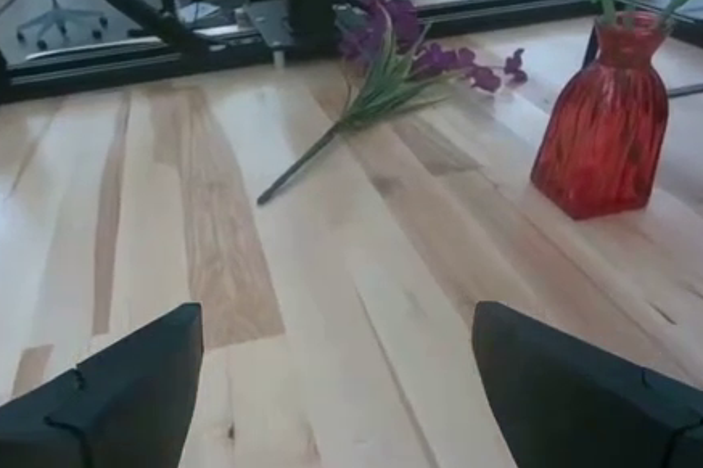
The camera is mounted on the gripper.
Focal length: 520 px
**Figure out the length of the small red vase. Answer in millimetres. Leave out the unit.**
116

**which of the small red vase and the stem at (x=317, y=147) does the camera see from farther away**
stem

